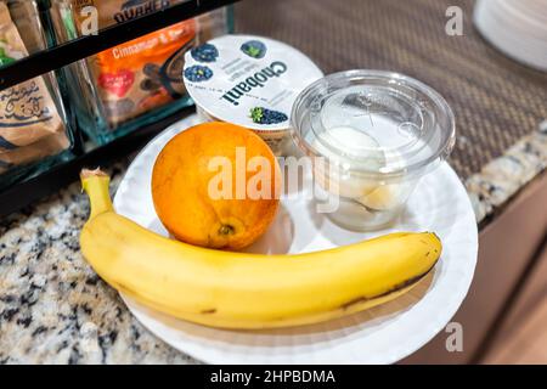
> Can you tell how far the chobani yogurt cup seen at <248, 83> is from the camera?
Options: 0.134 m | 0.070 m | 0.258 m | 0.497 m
0.497 m
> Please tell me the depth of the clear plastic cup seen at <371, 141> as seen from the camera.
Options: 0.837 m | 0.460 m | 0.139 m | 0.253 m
0.460 m
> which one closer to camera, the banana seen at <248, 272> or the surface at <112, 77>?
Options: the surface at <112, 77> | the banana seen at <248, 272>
the banana seen at <248, 272>
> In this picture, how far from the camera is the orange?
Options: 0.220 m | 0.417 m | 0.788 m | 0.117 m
0.417 m
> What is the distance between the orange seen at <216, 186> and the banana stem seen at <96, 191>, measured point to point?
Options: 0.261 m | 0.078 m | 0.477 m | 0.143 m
0.078 m
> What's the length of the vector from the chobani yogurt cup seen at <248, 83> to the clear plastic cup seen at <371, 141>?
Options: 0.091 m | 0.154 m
0.091 m
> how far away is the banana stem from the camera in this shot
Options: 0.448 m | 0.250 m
0.448 m
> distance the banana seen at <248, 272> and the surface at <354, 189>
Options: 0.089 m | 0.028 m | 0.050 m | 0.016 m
0.089 m
